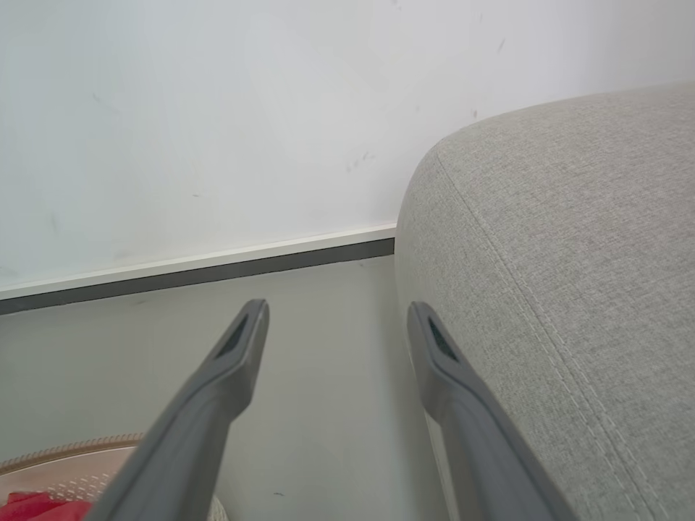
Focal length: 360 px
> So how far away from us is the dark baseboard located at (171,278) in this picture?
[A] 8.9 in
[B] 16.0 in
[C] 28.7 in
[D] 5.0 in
[C] 28.7 in
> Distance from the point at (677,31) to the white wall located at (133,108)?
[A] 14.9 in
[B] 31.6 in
[B] 31.6 in
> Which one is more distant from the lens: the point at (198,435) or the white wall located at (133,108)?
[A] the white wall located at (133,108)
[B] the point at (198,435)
[A] the white wall located at (133,108)
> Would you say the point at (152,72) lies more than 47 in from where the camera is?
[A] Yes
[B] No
[B] No
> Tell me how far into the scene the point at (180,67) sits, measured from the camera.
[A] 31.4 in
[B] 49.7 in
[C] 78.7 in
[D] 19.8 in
[D] 19.8 in
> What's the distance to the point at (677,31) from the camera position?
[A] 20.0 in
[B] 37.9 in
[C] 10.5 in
[A] 20.0 in
